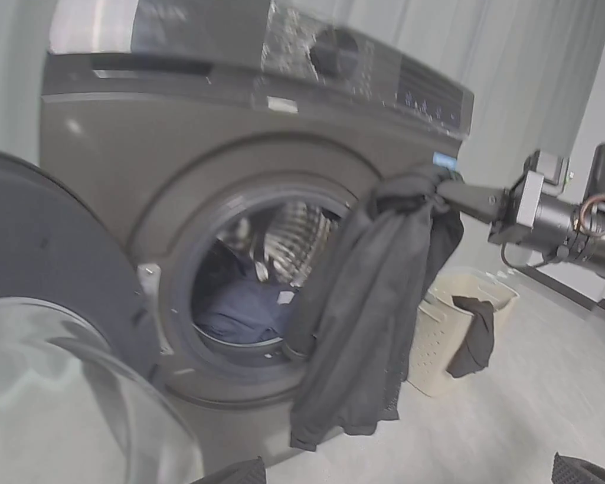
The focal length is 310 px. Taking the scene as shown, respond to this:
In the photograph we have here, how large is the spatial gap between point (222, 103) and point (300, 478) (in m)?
0.73

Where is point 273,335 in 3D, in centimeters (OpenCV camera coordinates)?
(-6.2, 18.0, 59.7)

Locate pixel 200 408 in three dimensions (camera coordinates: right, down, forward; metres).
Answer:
(-0.179, 0.256, 0.461)

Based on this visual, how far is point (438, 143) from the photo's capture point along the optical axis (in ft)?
1.58

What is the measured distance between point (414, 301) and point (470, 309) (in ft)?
1.81

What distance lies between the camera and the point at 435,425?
741mm

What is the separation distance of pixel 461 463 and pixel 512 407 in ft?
1.21

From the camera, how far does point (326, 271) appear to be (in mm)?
329

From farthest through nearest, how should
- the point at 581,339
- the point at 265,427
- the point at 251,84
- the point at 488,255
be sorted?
the point at 488,255 > the point at 581,339 > the point at 265,427 > the point at 251,84

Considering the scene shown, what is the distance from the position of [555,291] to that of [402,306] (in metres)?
2.61

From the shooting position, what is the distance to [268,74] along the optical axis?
0.34 metres

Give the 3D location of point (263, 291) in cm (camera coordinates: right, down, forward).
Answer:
(-9.5, 11.5, 74.2)

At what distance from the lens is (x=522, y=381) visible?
3.019 feet

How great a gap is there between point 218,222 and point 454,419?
872 millimetres

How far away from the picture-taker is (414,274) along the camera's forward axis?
274 millimetres

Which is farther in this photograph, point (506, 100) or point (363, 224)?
point (506, 100)

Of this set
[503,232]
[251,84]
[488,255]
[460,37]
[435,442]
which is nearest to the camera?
[503,232]

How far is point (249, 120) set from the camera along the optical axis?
35.3 cm

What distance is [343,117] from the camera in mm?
396

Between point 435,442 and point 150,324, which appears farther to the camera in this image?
point 435,442

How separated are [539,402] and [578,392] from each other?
0.29 metres

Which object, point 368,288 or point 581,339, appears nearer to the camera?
point 368,288

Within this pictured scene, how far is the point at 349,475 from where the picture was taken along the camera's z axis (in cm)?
59.8
